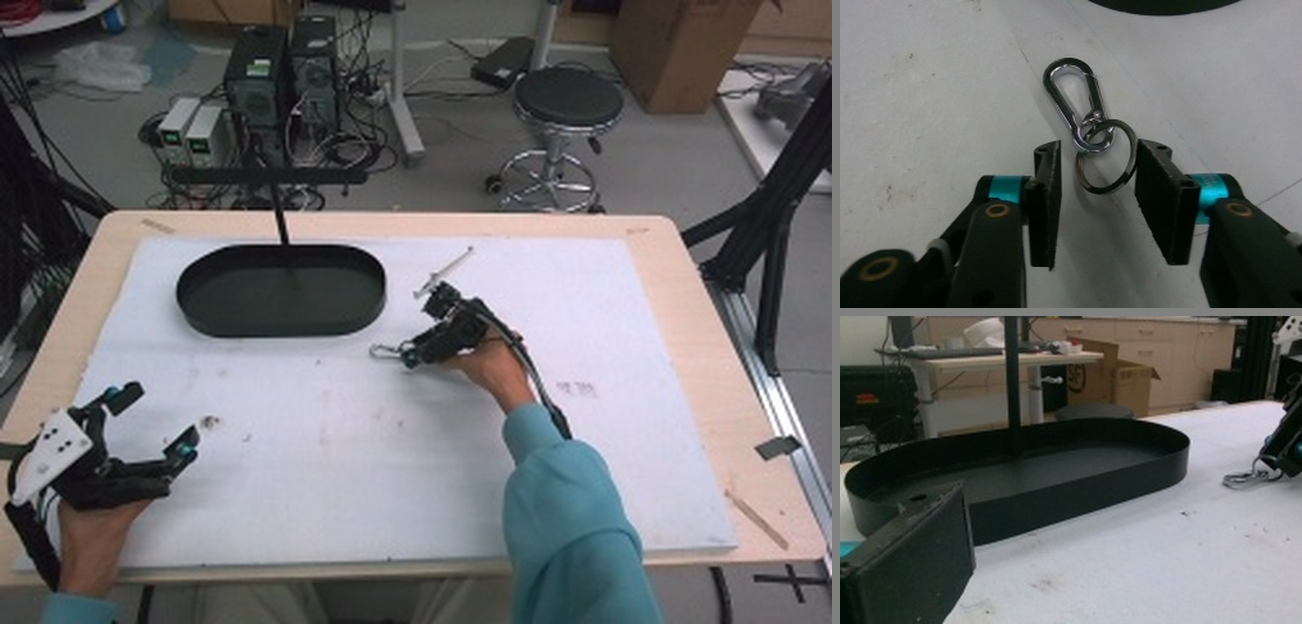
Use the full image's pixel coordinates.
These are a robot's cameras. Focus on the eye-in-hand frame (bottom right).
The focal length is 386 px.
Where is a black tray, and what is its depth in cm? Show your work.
Location: (1096, 485)
Opposite edges: (850, 506), (1187, 459)
Size in pixels = √((1187 - 850)² + (506 - 459)²) = 340 px
Physical size ≈ 25.9 cm
Distance from the camera = focal length · physical size / size in pixels = 386 · 25.9 / 340 = 29.4 cm
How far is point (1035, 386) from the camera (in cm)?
195.9
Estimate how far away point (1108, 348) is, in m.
2.303
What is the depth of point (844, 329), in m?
2.534
